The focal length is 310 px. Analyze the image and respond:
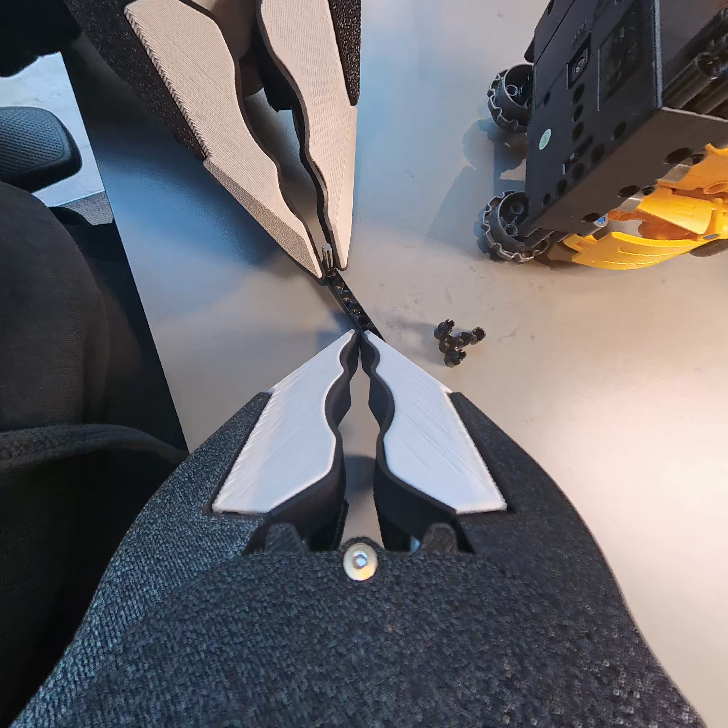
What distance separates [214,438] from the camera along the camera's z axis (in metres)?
0.079

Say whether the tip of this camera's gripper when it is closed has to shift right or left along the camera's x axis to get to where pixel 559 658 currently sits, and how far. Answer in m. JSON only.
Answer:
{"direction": "right", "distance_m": 0.027}

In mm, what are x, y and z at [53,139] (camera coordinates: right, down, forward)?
(-261, -189, 257)

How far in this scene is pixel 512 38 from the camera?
0.211 meters

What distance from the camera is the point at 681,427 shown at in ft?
0.529

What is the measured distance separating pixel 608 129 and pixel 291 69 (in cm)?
11.0

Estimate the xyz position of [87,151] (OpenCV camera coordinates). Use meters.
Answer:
(-0.830, -0.640, 0.918)

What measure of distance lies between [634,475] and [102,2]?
27.8cm

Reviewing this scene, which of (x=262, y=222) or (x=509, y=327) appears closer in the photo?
(x=262, y=222)

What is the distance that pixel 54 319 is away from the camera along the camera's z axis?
12.3 cm

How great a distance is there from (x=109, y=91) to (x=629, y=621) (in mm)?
318

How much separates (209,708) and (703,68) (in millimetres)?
160

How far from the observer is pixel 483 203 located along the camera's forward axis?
184mm

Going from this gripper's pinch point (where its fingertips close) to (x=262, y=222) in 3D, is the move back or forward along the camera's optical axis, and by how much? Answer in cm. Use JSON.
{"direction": "back", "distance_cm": 2.0}

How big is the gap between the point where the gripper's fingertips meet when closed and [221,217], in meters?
0.109

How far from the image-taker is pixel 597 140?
102 mm

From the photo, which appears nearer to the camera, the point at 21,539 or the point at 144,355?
the point at 21,539

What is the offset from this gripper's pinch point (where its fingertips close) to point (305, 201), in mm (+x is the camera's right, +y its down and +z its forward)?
(-35, -81, 26)

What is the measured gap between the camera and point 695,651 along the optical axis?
14.0 cm

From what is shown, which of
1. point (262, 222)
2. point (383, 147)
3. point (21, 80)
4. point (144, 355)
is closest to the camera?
point (262, 222)

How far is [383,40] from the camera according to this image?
205 millimetres

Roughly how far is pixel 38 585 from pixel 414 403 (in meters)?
0.131

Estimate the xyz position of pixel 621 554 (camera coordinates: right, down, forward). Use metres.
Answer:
(0.124, 0.092, 0.147)

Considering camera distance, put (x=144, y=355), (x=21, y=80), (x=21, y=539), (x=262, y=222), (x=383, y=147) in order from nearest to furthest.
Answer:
(x=21, y=539) < (x=262, y=222) < (x=144, y=355) < (x=383, y=147) < (x=21, y=80)

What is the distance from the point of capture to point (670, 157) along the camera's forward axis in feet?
0.320

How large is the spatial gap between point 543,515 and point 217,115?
15.7 cm

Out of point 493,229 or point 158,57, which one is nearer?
point 158,57
